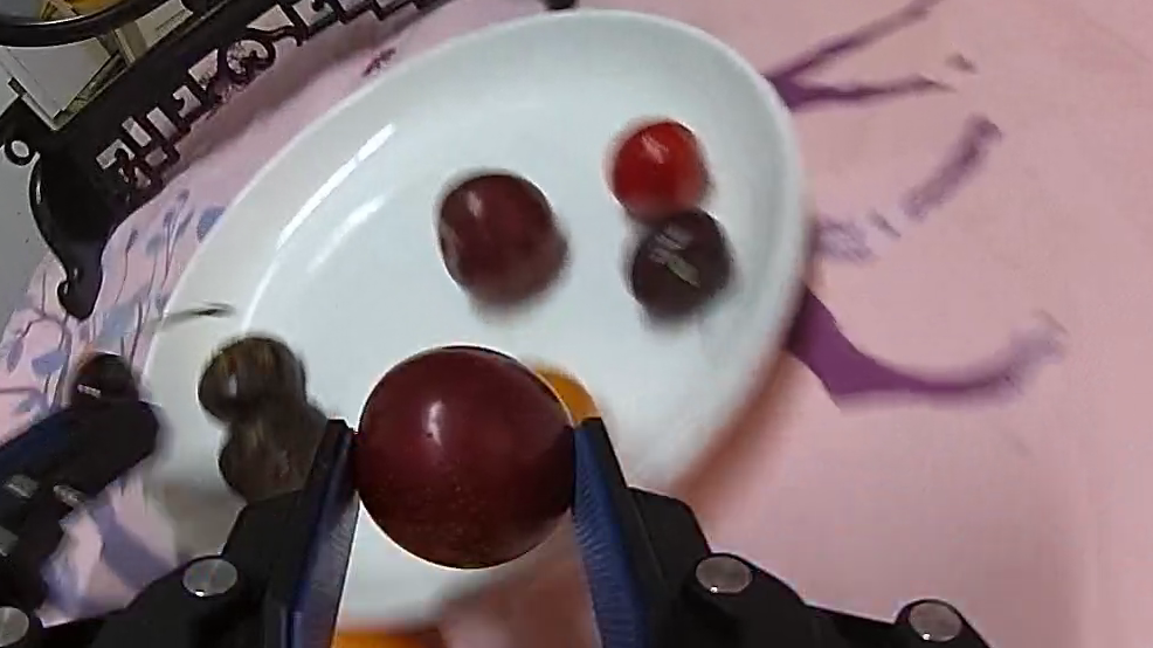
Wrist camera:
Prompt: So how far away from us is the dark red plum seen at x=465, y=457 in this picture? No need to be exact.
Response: Maybe 4 in.

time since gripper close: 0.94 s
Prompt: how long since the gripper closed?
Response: 0.94 s

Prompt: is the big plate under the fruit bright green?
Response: No, it's white.

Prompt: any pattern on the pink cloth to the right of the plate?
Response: It has purple branch-like and curved markings on it.

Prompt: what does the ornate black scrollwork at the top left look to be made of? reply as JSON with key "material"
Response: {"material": "metal"}

